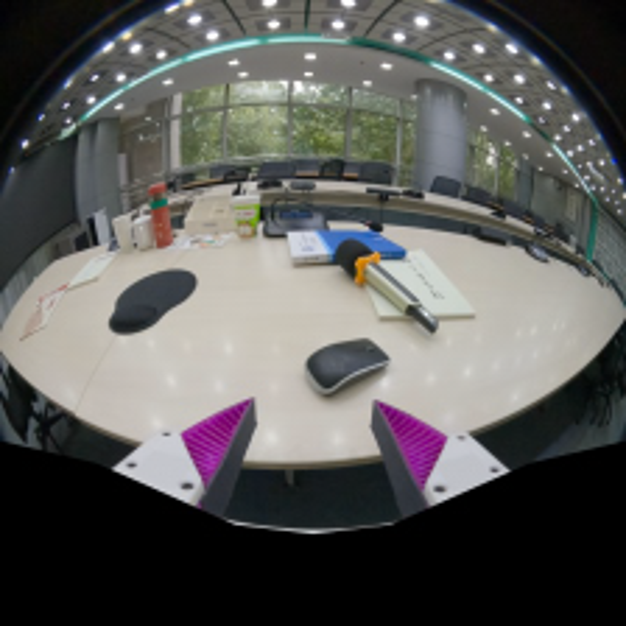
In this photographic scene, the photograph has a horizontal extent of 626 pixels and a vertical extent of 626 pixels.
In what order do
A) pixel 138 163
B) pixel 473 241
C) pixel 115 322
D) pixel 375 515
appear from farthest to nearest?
pixel 138 163
pixel 473 241
pixel 375 515
pixel 115 322

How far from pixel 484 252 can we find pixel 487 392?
0.758m

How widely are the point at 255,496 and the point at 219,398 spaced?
0.747 meters

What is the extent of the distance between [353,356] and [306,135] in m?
5.597

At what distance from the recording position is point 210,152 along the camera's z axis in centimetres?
414.1

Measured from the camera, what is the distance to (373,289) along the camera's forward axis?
1.522 ft

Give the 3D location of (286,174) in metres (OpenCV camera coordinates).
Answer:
(-0.313, -1.603, 2.520)

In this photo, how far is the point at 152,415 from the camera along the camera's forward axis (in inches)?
8.99

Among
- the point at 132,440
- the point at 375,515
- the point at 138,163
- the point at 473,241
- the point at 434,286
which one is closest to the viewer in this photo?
the point at 132,440

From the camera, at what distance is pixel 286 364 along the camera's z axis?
31.5 centimetres

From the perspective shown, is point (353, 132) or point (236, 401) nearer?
point (236, 401)

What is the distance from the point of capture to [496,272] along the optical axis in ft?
2.031

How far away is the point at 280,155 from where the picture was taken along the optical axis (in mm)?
4495

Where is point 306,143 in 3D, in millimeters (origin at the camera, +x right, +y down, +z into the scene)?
(-160, -3680, 4422)

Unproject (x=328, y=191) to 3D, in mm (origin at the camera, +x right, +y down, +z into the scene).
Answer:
(114, -918, 1699)

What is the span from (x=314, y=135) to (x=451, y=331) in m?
5.548

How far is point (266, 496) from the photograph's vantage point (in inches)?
28.12

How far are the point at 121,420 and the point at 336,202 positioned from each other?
74.33 inches

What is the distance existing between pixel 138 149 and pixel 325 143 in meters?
4.407

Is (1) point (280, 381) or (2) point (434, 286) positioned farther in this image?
(2) point (434, 286)

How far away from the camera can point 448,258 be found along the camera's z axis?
671 mm

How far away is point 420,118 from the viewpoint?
9.310ft

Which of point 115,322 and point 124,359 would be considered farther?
point 115,322
